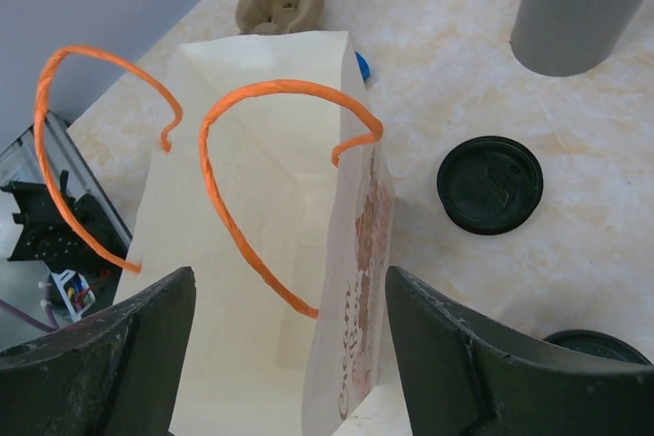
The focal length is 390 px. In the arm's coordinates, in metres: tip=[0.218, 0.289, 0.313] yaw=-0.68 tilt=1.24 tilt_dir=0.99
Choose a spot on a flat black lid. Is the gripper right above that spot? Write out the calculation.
Flat black lid: pixel (490, 184)
Spot straight below the gripper: (331, 304)
Error right in the image ≈ 0.128 m
Error up in the image ≈ 0.133 m
Image right, in the arm's axes = (cos(yaw), sin(yaw)) = (cos(-0.68), sin(-0.68)) = (0.778, -0.629)
Image up, in the arm's axes = (-sin(yaw), cos(yaw)) = (0.629, 0.778)
Move = error right × image right + error up × image up = 0.128 × (0.778, -0.629) + 0.133 × (0.629, 0.778) = (0.183, 0.023) m
Target = tip + move = (0.218, 0.289) + (0.183, 0.023) = (0.401, 0.312) m
Distance to move = √(0.183² + 0.023²) = 0.184 m
Lined up (within 0.02 m)? 0.184 ≥ 0.02, so no
